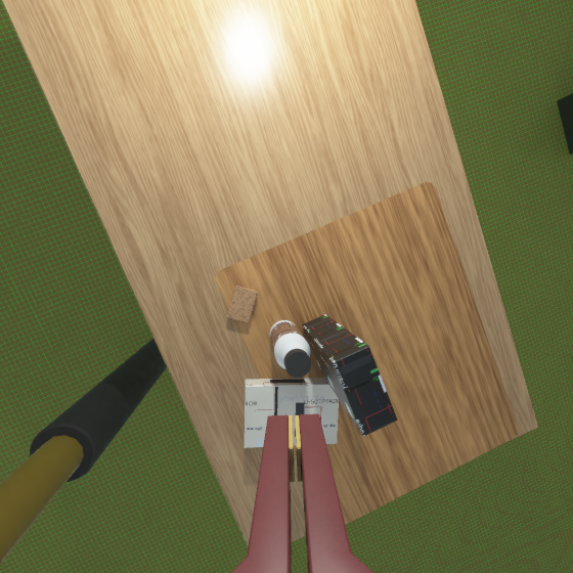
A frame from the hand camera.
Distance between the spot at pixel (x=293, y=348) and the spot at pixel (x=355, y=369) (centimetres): 8.1
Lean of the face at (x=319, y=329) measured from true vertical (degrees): 0
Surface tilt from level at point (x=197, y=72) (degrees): 0
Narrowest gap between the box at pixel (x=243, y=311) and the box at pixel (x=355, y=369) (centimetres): 8.3
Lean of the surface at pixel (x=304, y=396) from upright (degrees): 90
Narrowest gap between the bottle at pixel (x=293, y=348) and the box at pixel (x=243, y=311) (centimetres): 3.7
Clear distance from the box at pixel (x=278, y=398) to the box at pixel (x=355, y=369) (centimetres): 0.7
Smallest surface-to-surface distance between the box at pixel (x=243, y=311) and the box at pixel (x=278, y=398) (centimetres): 9.1
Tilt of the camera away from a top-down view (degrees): 9
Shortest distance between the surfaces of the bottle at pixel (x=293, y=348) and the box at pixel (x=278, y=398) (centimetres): 4.9
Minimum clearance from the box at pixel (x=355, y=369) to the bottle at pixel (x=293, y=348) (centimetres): 0.9
